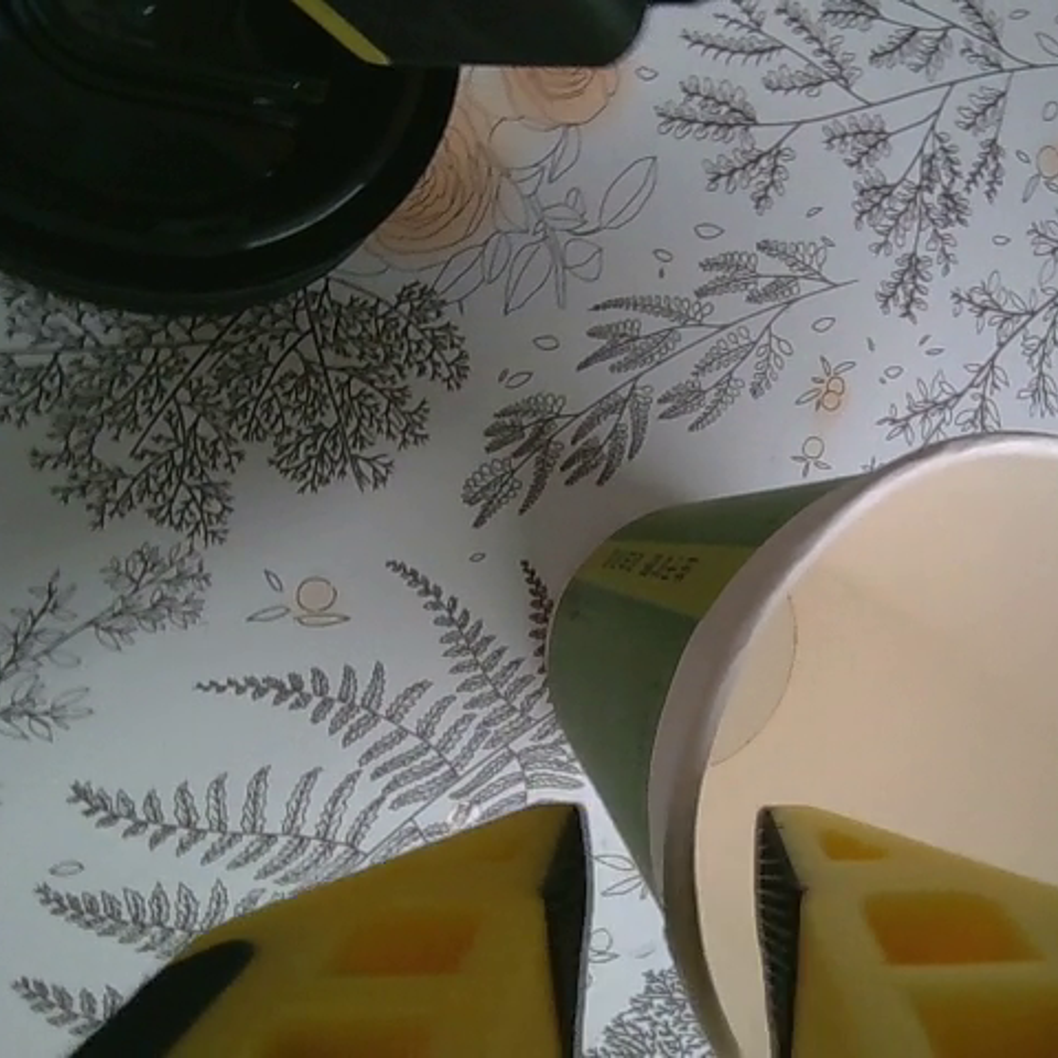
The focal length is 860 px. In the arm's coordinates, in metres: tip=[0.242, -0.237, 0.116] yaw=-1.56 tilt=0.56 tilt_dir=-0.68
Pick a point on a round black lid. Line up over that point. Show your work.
Round black lid: pixel (157, 155)
Where the gripper would land: (674, 844)
Gap right in the image ~ -0.058 m
Gap up in the image ~ 0.094 m
Image right, in the arm's axes = (cos(yaw), sin(yaw)) = (cos(-1.56), sin(-1.56)) = (0.011, -1.000)
Image up, in the arm's axes = (-sin(yaw), cos(yaw)) = (1.000, 0.011)
Move = gap right * image right + gap up * image up = -0.058 * (0.011, -1.000) + 0.094 * (1.000, 0.011) = (0.093, 0.059) m
Target = tip + move = (0.242, -0.237) + (0.093, 0.059) = (0.335, -0.178) m
Distance to move = sqrt(0.093**2 + 0.059**2) = 0.110 m
Lined up before the move (within 0.02 m)? 0.110 >= 0.02, so no
